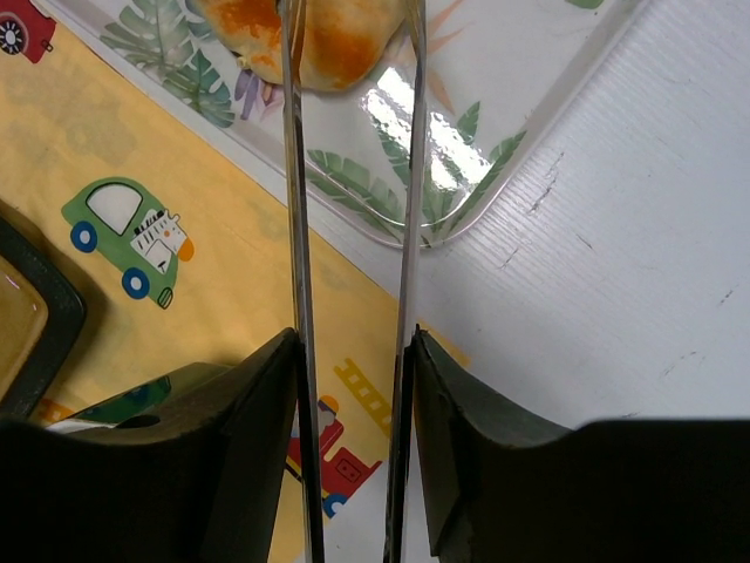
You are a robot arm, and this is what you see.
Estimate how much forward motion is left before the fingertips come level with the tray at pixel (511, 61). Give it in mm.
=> approximately 150 millimeters
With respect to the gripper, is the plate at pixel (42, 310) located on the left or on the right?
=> left
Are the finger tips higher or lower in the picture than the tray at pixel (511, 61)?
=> lower
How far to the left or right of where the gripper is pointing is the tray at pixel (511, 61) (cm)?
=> right: 7.3 centimeters
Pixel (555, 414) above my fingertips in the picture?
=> no
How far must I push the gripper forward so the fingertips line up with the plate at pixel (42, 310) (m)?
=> approximately 0.081 meters
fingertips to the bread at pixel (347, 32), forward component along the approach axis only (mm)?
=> approximately 139 millimeters
